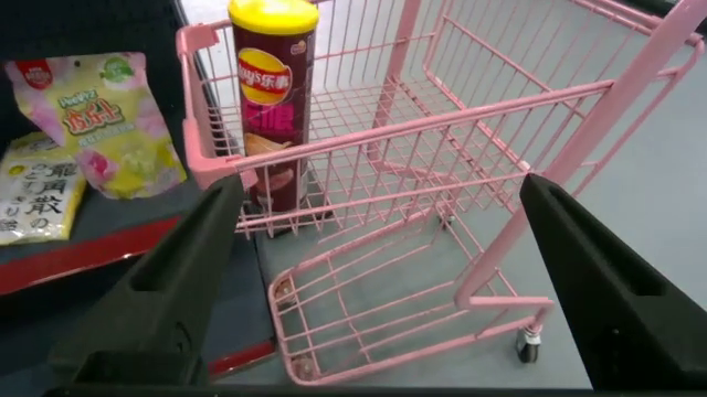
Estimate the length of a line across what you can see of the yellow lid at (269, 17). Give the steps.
Actual size ≈ 6.3 cm
Edge pixels: (231, 17), (317, 17)
Apparent size = 317 - 231 = 86 px
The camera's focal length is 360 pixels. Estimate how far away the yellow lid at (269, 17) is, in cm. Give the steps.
Distance from the camera = focal length · actual size / apparent size = 360 · 6.3 / 86 = 26.4 cm
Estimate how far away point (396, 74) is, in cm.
69.2
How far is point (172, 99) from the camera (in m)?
0.705
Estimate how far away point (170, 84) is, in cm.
68.6
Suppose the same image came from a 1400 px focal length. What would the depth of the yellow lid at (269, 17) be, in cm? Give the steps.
Distance from the camera = focal length · actual size / apparent size = 1400 · 6.3 / 86 = 102.6 cm
